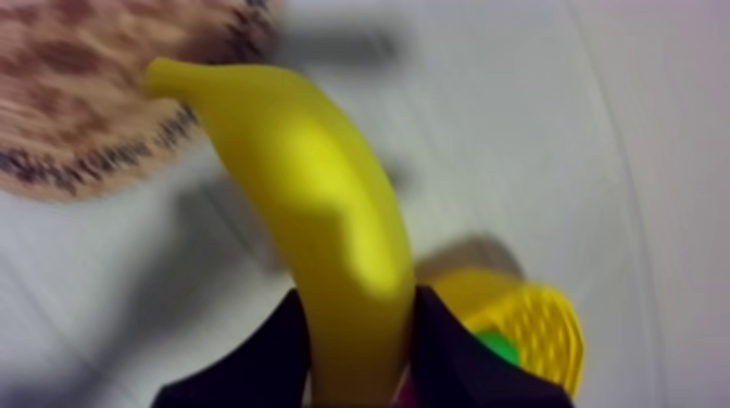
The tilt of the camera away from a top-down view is 20 deg.
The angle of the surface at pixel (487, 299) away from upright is 7 deg.
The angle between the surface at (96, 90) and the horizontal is 3 deg.
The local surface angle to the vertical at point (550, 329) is 6 deg.
